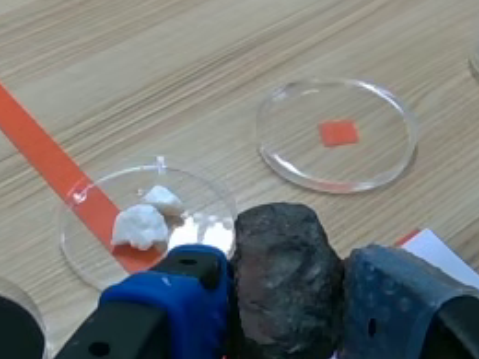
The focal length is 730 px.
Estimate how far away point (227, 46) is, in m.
0.463
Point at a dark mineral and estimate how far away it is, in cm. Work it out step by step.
Location: (290, 273)
Endpoints: (234, 299), (341, 299)
Apparent size = 341 − 234 = 107 px
Real size ≈ 2.2 cm
Depth = focal length × real size / apparent size = 730 × 2.2 / 107 = 15.0 cm
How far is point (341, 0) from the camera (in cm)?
49.3
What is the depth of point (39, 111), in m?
0.428
